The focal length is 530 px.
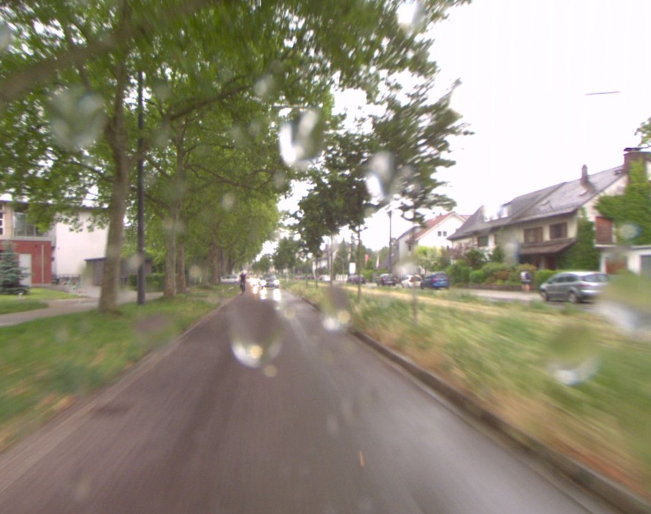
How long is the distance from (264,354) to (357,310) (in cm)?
543

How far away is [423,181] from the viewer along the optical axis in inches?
418

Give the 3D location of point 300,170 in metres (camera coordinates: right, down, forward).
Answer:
(-1.60, -4.77, 29.67)

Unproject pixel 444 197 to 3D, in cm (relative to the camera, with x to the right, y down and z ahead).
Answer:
(238, -122, 1141)

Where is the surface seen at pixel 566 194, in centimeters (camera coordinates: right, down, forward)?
(2127, -547, 5046)

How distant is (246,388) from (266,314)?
1385 centimetres

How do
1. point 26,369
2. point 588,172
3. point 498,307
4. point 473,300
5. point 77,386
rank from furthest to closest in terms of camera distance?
1. point 588,172
2. point 473,300
3. point 498,307
4. point 26,369
5. point 77,386

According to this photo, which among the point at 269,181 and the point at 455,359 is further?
the point at 269,181

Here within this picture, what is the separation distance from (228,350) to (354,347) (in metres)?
2.75

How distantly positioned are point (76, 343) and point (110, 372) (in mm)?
3478

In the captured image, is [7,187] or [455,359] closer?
[455,359]

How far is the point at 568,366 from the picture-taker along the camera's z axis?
21.2ft

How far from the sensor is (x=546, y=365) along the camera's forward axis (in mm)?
6099

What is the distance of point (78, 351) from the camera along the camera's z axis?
976 centimetres

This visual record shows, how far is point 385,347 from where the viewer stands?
10531 mm

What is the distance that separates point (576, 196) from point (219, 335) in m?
42.2

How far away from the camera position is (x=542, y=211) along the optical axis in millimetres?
50158

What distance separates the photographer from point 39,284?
41.6 metres

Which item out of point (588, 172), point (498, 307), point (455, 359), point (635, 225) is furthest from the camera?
point (588, 172)

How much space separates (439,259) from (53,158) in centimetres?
4606

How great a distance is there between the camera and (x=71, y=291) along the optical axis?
37282 mm

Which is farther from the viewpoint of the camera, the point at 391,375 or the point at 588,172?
the point at 588,172

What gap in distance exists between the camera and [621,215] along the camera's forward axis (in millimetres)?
44101
